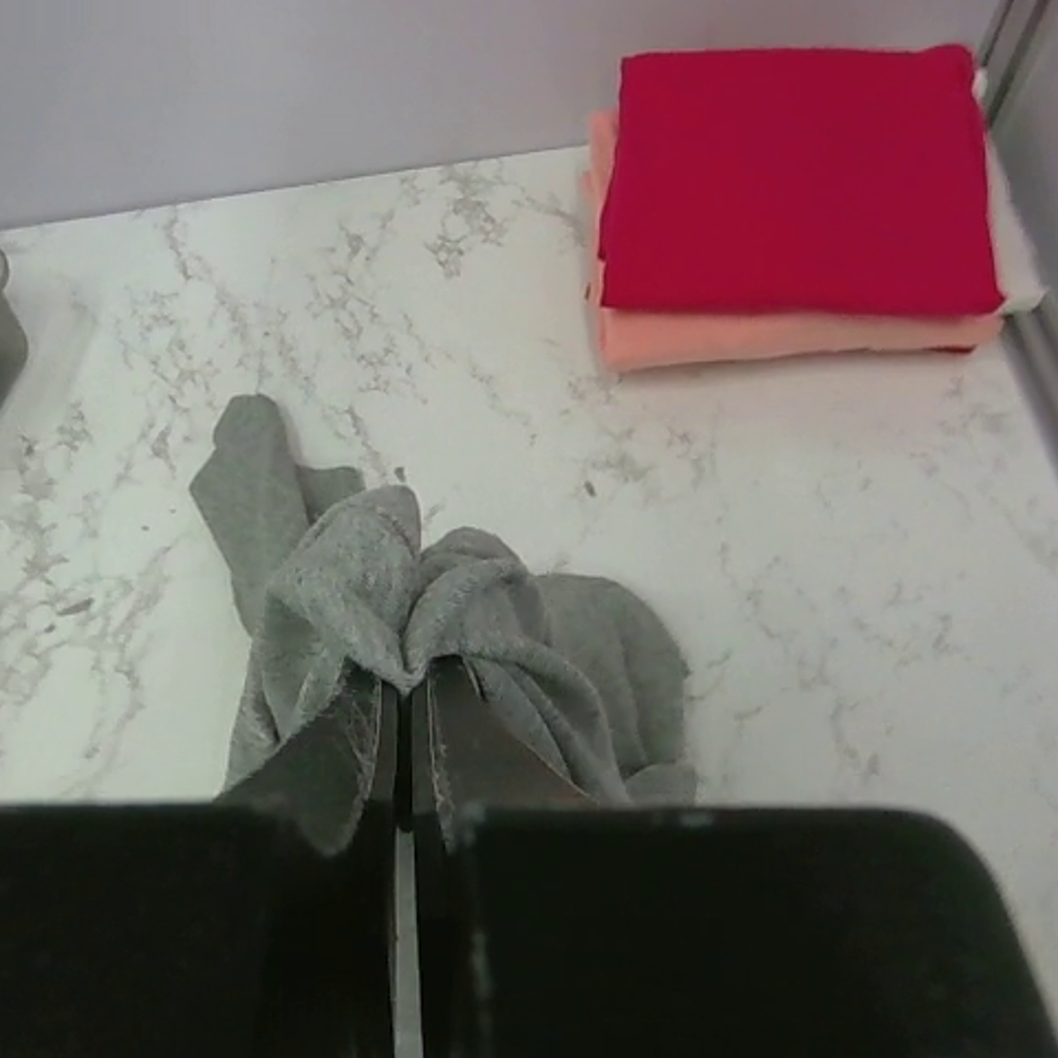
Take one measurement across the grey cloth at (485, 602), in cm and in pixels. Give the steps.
Actual size ≈ 26.0 cm
Edge pixels: (233, 589), (652, 611)
Size in the image = √((652 − 233)² + (611 − 589)²) = 420 px
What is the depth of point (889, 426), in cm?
54.9
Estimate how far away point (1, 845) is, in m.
0.033
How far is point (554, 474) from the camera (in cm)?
57.3
